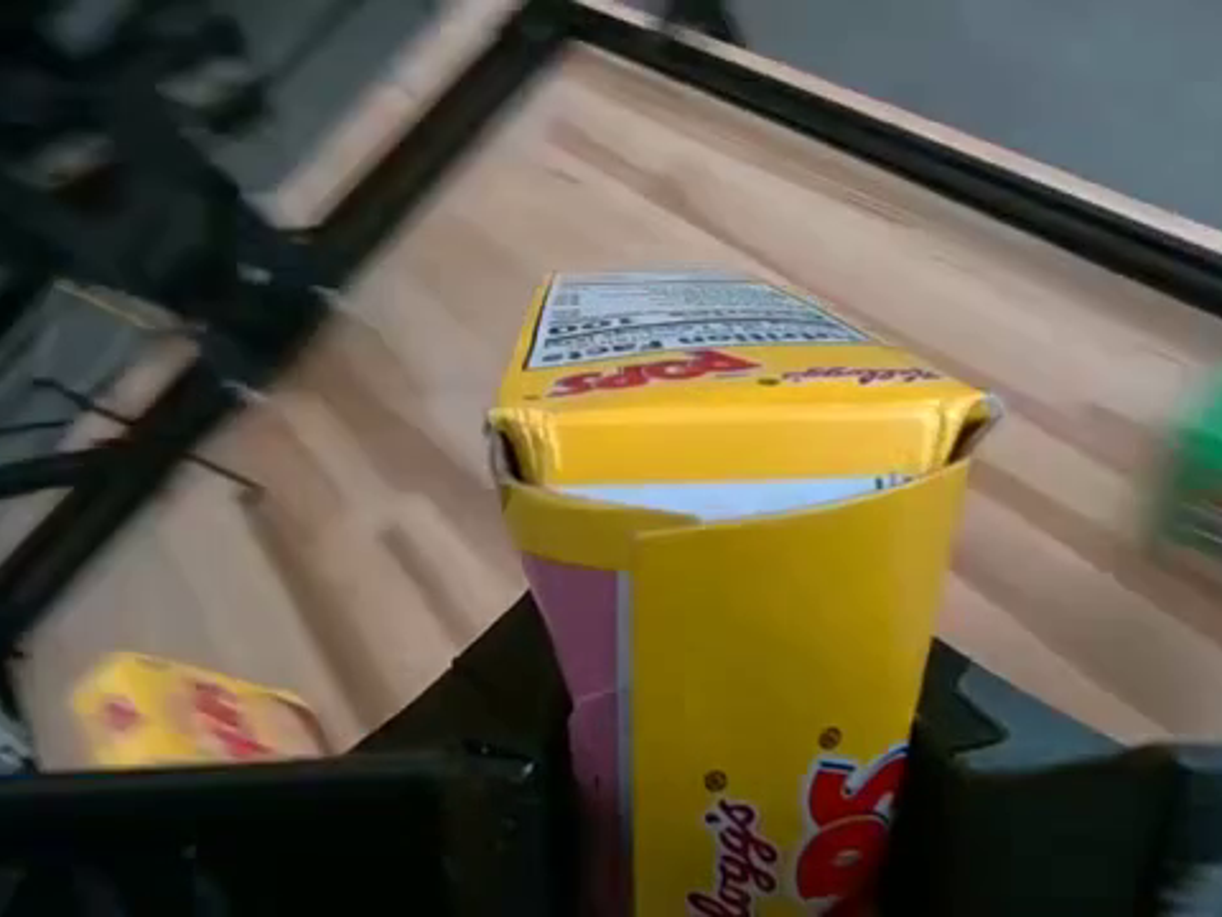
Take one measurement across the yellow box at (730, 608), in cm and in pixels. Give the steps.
Actual span ≈ 3.1 cm
Opposite edges: (521, 552), (924, 660)
Span in pixels = √((924 − 521)² + (660 − 552)²) = 417 px
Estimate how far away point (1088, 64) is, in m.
1.387
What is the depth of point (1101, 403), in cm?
41.8
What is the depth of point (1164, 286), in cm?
42.5
